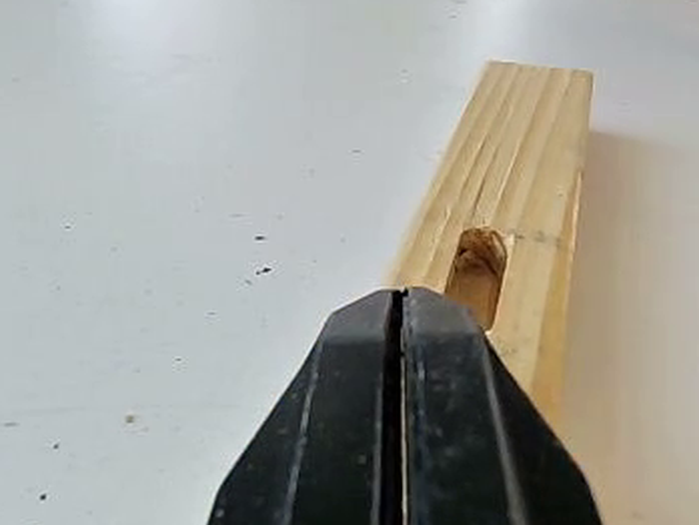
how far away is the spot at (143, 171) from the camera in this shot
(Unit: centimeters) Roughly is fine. 17 cm
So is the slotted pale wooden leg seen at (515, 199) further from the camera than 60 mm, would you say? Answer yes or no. yes
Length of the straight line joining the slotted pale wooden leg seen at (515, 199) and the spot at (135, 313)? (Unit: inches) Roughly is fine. 3 in
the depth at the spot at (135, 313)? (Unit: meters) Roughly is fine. 0.13 m
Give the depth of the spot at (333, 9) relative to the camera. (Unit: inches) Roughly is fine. 10 in
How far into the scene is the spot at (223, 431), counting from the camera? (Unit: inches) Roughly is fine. 4 in
